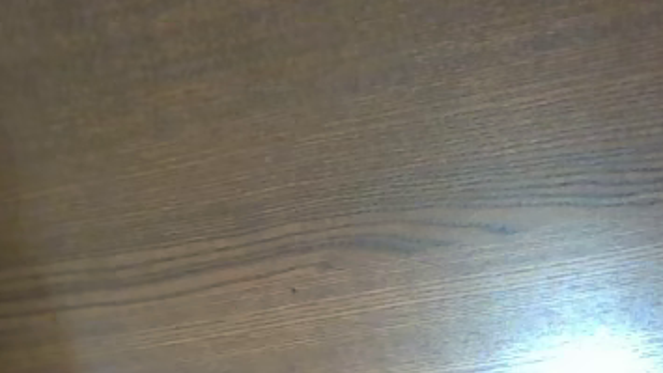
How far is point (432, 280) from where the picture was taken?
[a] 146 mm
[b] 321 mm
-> b
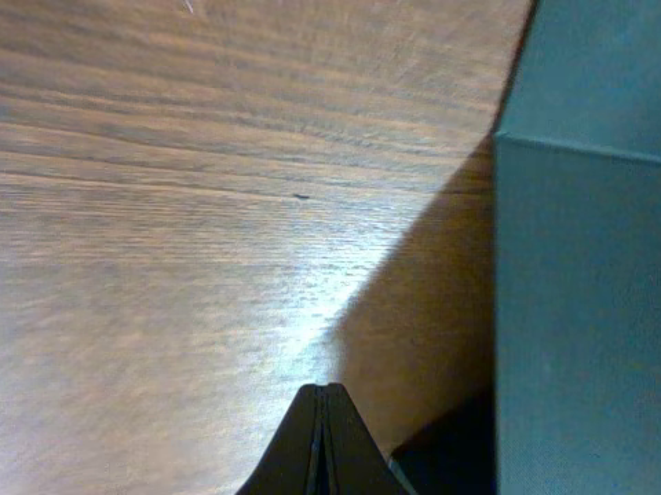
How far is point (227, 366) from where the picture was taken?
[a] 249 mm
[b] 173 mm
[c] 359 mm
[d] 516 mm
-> b
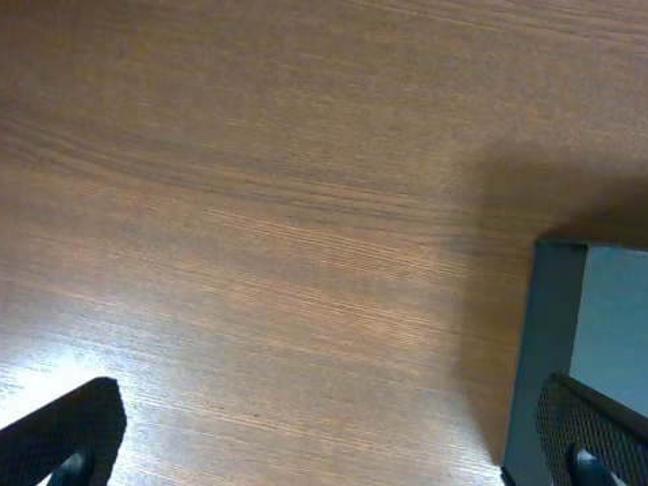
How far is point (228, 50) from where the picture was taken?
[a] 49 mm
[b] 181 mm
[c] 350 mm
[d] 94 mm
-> c
